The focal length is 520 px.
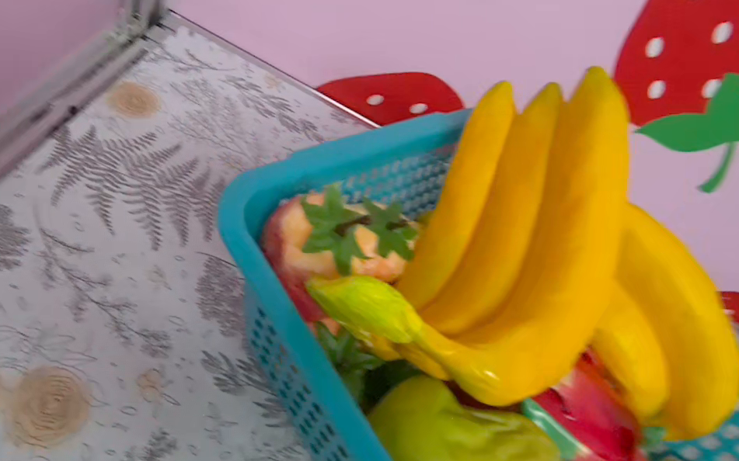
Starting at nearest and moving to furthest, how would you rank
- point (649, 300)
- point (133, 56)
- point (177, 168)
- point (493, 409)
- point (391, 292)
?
point (391, 292) → point (493, 409) → point (649, 300) → point (177, 168) → point (133, 56)

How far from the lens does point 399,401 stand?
10.28 inches

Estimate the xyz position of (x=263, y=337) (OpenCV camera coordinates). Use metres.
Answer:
(-0.062, 0.057, 0.292)

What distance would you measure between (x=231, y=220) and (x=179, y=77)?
9.81 inches

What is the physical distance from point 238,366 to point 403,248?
0.395 feet

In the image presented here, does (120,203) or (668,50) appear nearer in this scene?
(120,203)

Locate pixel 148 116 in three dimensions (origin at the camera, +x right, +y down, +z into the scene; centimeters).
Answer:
(-18.2, -8.6, 39.5)

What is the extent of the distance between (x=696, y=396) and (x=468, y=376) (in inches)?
6.49

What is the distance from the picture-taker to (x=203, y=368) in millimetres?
304

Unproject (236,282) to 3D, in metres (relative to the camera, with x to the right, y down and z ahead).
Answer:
(-0.093, 0.033, 0.348)

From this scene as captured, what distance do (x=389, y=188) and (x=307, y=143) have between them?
5.24 inches

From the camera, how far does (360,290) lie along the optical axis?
209 mm

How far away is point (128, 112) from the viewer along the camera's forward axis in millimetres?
388

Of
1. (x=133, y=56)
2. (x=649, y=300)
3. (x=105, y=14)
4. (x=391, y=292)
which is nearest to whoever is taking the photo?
(x=391, y=292)

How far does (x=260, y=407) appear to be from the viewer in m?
0.308

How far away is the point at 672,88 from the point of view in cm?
48.2

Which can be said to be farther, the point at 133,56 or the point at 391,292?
the point at 133,56

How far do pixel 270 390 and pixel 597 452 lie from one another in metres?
0.176

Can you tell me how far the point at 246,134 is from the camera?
1.423 feet

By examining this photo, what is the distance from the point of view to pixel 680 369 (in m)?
0.334

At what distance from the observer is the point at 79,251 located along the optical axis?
30.7cm

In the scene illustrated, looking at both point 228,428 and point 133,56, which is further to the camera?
point 133,56

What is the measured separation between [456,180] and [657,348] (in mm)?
145
